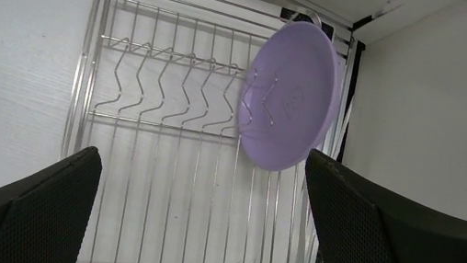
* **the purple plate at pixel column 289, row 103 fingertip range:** 13.9 inches.
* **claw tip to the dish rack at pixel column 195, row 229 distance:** 15.9 inches.
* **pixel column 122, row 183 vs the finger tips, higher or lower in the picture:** Lower.
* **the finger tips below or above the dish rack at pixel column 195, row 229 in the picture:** Above.
